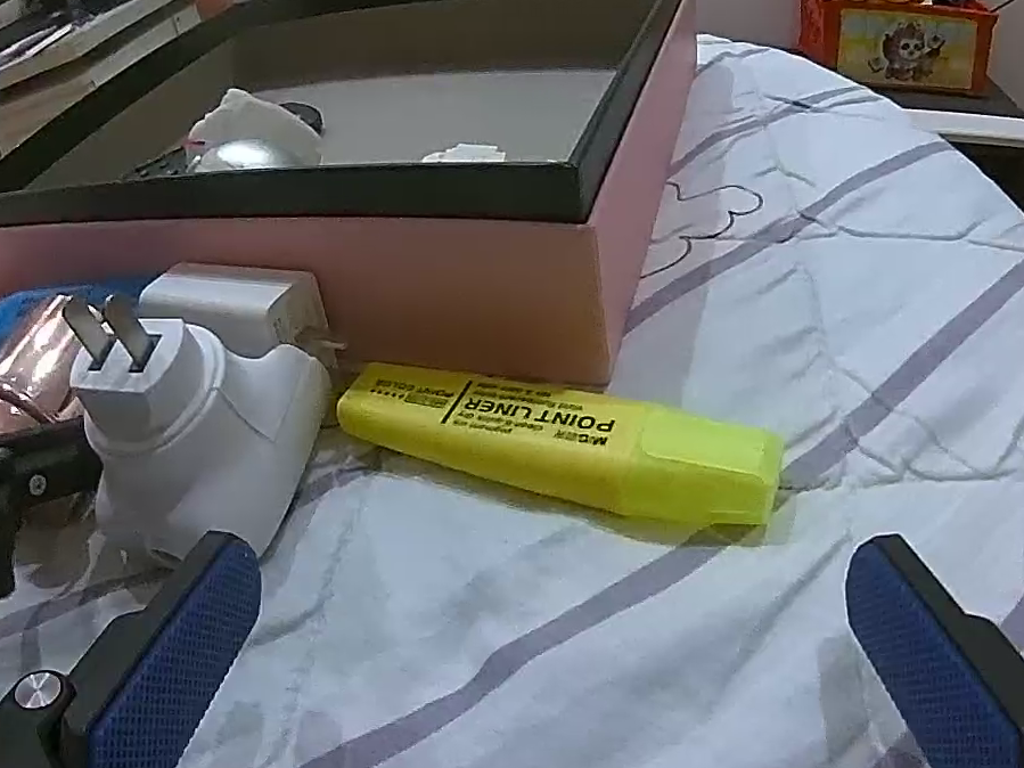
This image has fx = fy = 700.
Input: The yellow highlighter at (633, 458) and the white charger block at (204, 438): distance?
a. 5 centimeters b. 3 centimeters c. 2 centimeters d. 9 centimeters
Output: d
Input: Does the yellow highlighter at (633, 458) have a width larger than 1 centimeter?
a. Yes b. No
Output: a
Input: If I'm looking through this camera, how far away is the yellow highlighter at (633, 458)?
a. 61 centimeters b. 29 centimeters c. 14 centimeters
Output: c
